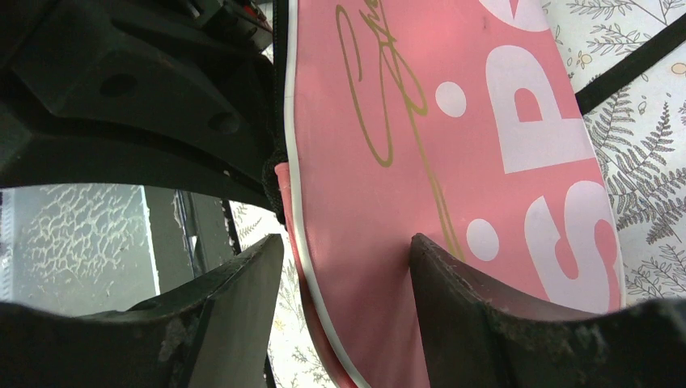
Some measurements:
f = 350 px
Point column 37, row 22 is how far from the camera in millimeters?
67 mm
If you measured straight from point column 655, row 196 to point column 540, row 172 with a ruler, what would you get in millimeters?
107 mm
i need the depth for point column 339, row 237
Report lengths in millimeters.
118 mm
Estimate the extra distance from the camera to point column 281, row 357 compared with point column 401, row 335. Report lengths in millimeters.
202 mm
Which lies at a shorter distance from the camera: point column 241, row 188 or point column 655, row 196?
Point column 241, row 188
